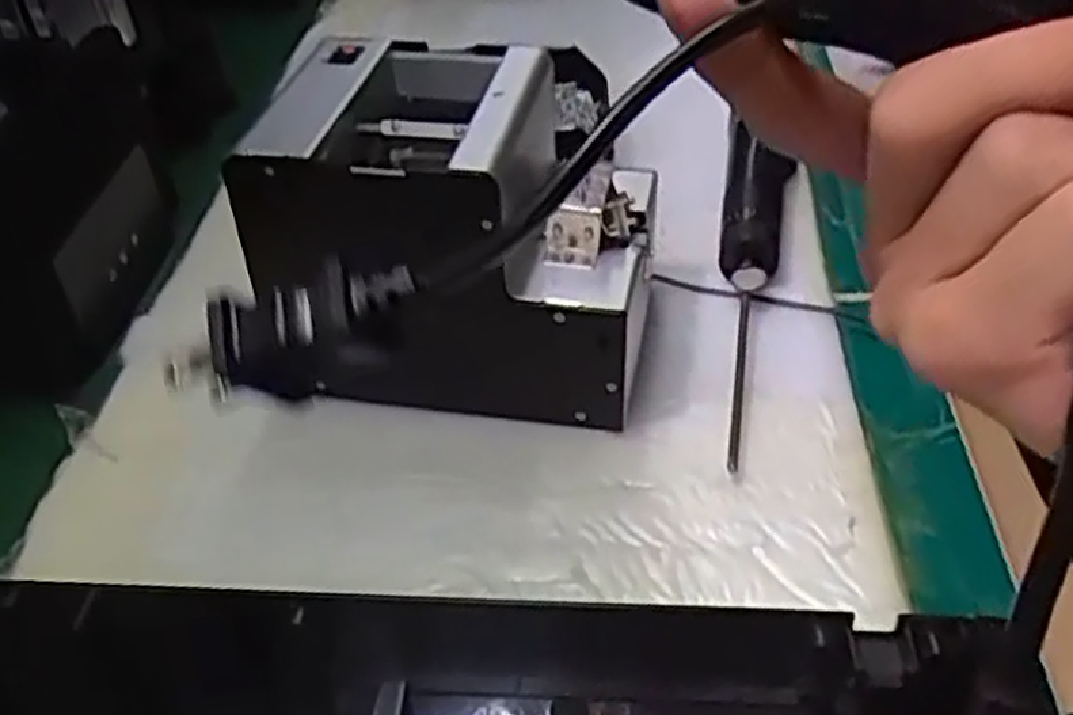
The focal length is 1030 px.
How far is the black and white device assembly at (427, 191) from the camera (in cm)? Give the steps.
Edge pixels: (224, 188), (656, 188)
Actual size ~ 21.4 cm
Size in the image = 656 - 224 = 432 px
Distance from the camera = focal length * actual size / size in the image = 1030 * 21.4 / 432 = 51.0 cm
